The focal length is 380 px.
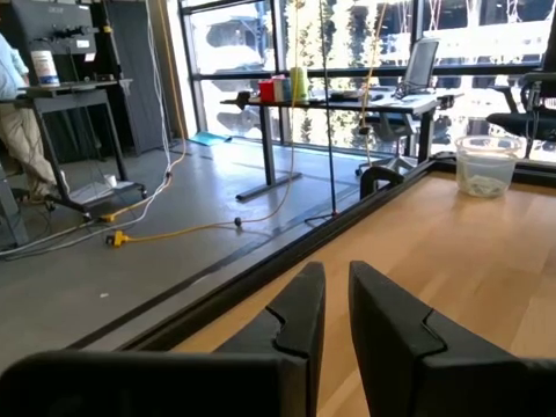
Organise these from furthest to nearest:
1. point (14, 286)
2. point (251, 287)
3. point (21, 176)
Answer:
point (21, 176)
point (14, 286)
point (251, 287)

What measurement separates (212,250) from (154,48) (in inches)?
110.20

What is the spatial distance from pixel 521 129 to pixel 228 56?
313.0 cm

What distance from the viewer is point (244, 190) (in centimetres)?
314.7

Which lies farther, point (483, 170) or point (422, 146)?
point (422, 146)

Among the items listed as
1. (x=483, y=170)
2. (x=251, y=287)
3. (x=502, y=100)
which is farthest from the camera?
(x=502, y=100)

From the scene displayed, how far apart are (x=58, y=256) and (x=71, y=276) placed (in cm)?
32.3

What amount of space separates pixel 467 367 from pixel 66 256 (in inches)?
104.19

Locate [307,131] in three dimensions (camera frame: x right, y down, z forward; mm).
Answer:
(309, -798, 3900)

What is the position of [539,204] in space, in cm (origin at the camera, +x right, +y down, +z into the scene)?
(41.6, -0.6, 57.8)

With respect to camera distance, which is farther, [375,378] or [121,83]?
[121,83]

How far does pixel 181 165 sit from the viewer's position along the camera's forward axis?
3995 millimetres

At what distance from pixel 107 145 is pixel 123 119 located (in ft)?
1.15

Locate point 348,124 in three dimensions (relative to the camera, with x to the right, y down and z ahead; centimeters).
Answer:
(66.3, -79.1, 352.6)

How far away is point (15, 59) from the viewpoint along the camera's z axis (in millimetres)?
2488

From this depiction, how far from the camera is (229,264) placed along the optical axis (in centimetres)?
207.0

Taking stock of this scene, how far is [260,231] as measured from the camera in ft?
7.97

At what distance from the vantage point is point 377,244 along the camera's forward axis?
1.659 feet

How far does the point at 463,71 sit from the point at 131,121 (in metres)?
3.14

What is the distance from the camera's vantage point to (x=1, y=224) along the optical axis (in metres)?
2.83

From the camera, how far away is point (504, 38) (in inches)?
99.45

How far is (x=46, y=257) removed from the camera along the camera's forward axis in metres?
2.33

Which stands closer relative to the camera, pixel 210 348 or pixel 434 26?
pixel 210 348
